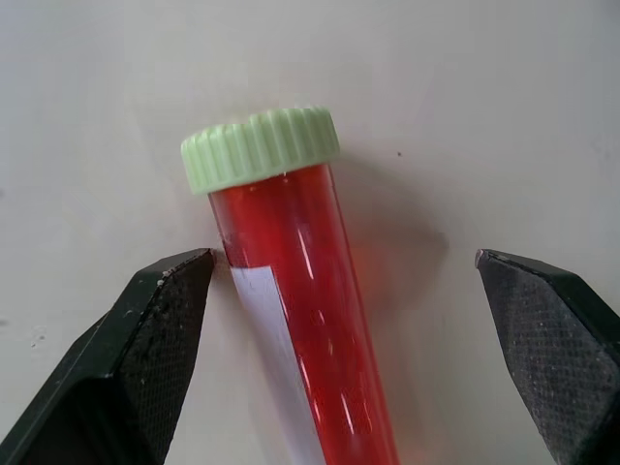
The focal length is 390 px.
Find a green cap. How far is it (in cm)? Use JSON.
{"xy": [281, 140], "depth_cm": 7.7}
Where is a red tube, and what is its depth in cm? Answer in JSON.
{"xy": [281, 222], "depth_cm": 8.0}
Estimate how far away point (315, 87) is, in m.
0.103
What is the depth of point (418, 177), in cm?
10.9
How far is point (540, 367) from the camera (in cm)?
7.3
